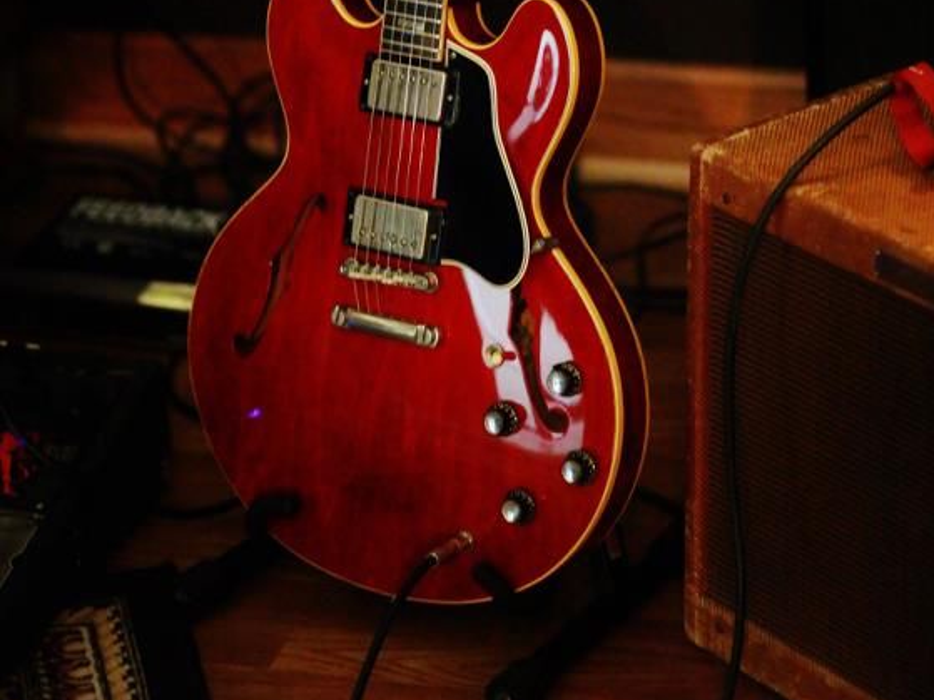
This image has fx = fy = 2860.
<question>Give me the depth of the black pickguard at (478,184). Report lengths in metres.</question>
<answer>Maybe 2.120 m.</answer>
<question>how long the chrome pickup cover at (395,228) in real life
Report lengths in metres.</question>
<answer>It measures roughly 0.072 m.</answer>
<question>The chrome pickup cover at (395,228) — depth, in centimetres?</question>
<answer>214.8 cm or so.</answer>
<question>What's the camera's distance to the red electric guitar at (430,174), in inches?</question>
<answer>Depth: 84.1 in.</answer>
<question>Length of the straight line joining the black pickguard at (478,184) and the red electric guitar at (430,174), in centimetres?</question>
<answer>About 4.1 cm, straight-line.</answer>
